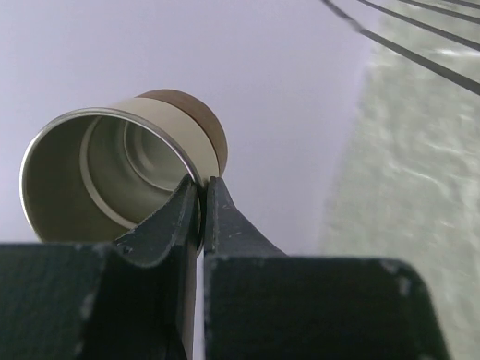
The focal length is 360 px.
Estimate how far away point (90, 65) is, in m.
0.57
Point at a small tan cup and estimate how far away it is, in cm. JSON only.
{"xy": [102, 166], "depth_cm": 18.0}
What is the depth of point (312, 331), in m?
0.03
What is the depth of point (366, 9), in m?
0.53
